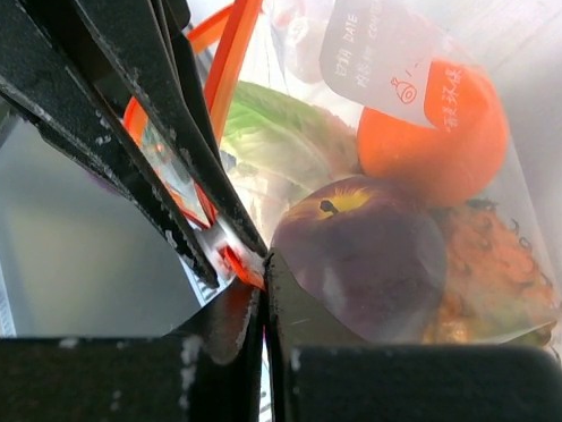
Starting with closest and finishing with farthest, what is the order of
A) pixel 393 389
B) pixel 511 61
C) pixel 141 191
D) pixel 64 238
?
pixel 393 389 < pixel 141 191 < pixel 511 61 < pixel 64 238

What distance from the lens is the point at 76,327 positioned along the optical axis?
0.559 meters

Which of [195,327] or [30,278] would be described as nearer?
[195,327]

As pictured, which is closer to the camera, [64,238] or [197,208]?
[197,208]

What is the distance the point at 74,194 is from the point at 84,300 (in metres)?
0.164

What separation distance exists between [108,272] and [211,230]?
1.552ft

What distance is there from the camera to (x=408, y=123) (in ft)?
0.695

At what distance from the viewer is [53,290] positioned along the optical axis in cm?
60.4

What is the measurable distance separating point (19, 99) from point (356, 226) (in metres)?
0.130

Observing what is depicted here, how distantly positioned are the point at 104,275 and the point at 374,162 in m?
0.447

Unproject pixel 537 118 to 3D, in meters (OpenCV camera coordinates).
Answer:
(0.193, -0.070, 0.324)

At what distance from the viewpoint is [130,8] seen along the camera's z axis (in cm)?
10.1

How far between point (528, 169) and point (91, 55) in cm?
31.8

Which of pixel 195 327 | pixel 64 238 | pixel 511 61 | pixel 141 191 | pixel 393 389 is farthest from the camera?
pixel 64 238

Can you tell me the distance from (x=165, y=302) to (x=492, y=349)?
0.483 metres

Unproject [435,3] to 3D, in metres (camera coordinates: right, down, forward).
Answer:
(0.132, -0.177, 0.369)

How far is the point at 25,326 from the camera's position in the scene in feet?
2.058

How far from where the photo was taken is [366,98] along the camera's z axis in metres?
0.208

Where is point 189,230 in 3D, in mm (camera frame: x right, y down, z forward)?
(-27, 5, 124)

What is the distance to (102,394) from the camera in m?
0.028

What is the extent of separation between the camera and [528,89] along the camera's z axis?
0.330 m

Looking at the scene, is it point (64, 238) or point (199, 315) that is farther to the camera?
point (64, 238)

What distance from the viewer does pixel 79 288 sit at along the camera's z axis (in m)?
0.572
